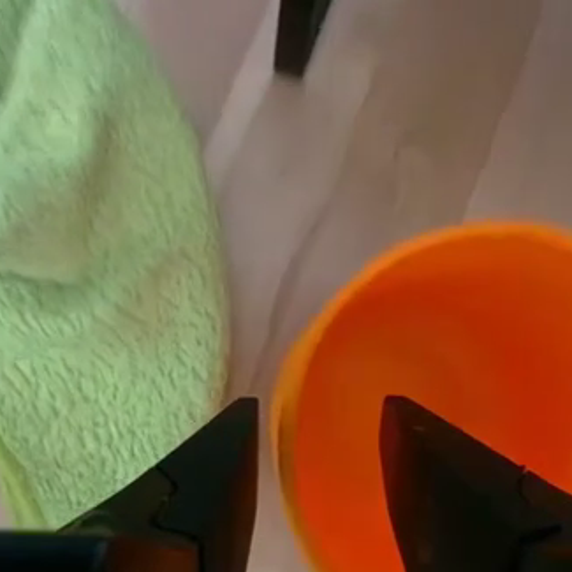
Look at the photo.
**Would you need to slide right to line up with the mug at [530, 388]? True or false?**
True

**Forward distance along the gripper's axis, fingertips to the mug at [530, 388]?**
Looking down the gripper's axis, the fingertips are behind the mug at [530, 388] by 2.0 inches.

